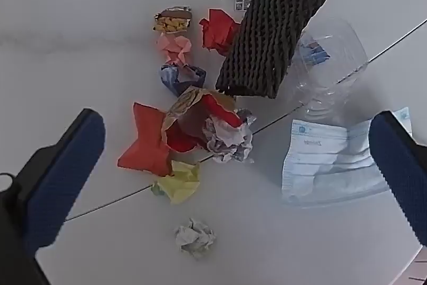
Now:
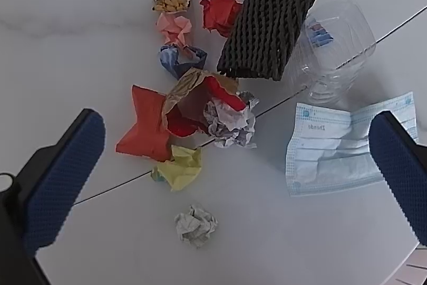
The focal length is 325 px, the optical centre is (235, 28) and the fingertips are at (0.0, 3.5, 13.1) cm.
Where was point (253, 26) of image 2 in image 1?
[250, 45]
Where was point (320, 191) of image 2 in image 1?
[317, 204]
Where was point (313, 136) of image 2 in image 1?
[310, 151]
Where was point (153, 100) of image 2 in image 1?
[153, 117]
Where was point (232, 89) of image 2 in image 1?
[229, 107]
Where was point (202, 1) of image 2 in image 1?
[202, 21]
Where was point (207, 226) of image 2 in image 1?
[206, 238]
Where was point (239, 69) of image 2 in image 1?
[236, 87]
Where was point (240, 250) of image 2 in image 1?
[238, 261]
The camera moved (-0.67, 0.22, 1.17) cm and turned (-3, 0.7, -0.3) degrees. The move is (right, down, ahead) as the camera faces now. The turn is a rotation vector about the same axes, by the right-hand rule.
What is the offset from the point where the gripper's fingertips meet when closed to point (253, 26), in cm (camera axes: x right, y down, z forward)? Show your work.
Same point in image 1: (250, 45)
Lens distortion: small
Corrected for the turn = (250, 45) rotated by (3, -0.7, 0.3) degrees = (246, 28)
Disparity in x = 246 - 253 = -7 px, too small to triangulate
Depth by eye ~ 31.7 cm
Right of the camera = (x - centre x) * depth / focal length = (253 - 235) * 31.7 / 325 = 1.8 cm
Down from the camera = (y - centre y) * depth / focal length = (26 - 28) * 31.7 / 325 = -0.2 cm
Offset = (right, down, depth) - fingertips = (1.8, -0.2, 31.7) - (0.0, 3.5, 13.1) = (1.8, -3.7, 18.6) cm
Is that point where the fingertips would close? no
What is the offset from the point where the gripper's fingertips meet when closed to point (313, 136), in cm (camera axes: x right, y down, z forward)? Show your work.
Same point in image 1: (310, 151)
Lens distortion: too large to triangulate
Depth by eye ~ 30.4 cm
Right of the camera ~ 7.8 cm
Down from the camera ~ 10.7 cm
Offset = (right, down, depth) - fingertips = (7.8, 10.7, 30.4) - (0.0, 3.5, 13.1) = (7.8, 7.2, 17.3) cm
Is that point where the fingertips would close? no
